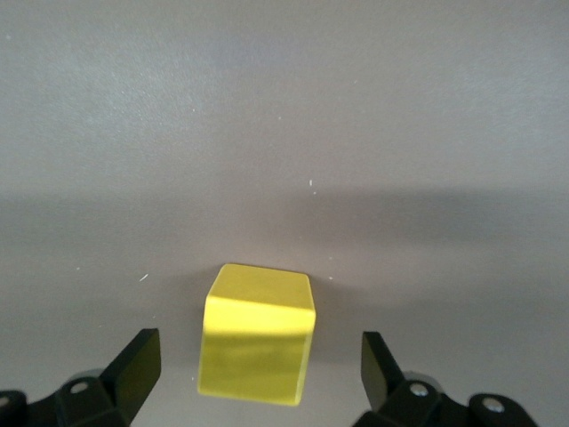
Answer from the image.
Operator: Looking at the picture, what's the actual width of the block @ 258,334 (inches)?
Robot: 2.0
